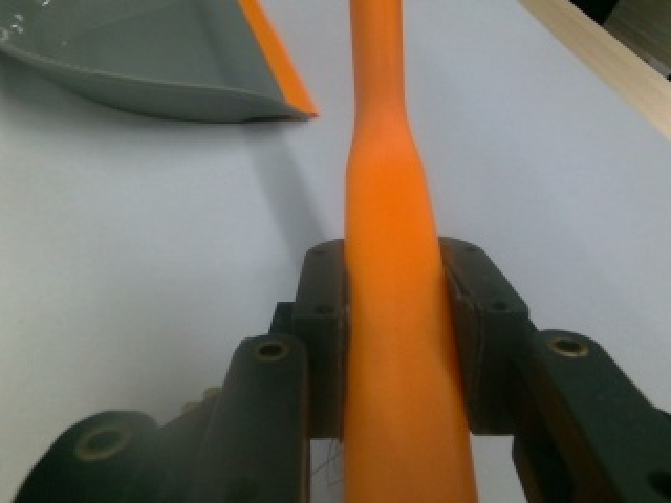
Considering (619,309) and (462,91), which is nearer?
(619,309)

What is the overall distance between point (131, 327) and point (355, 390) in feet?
0.343

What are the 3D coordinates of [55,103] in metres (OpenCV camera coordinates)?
(-0.133, -0.070, 0.220)

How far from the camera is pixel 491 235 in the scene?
19.8 cm

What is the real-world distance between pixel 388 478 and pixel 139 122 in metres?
0.204

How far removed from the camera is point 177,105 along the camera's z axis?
8.25 inches

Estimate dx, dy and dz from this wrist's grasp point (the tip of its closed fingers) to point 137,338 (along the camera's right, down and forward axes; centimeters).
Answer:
(-7.8, 2.2, 4.0)

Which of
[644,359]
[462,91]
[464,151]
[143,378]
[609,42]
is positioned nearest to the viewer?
[143,378]

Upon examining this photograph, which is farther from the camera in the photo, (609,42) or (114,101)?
(609,42)

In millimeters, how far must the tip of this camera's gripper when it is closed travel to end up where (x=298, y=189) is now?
101

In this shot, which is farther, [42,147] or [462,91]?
[462,91]

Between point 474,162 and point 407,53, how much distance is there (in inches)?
4.07

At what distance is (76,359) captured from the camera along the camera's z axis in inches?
5.76

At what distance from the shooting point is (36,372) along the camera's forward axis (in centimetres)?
14.3

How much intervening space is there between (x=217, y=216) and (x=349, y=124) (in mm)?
89

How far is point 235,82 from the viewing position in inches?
9.39

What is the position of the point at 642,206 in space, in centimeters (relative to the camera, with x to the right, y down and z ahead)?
(15.3, -2.2, 22.1)

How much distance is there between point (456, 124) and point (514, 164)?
1.54 inches

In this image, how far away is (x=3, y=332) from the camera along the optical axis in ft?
0.490

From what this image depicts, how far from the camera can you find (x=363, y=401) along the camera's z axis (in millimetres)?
77

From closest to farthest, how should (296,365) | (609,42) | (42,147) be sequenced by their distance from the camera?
(296,365) → (42,147) → (609,42)

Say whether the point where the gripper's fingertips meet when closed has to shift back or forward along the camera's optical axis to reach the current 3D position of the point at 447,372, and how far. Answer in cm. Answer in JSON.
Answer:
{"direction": "back", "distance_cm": 3.3}

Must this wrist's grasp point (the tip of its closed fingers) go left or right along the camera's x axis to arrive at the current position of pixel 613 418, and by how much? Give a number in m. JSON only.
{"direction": "right", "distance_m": 0.021}

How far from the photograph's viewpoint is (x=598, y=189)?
0.225 meters

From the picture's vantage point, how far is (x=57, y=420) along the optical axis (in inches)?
5.30

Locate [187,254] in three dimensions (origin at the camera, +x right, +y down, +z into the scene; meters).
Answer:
(-0.056, 0.001, 0.175)

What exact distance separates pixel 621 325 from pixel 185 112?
0.209 metres
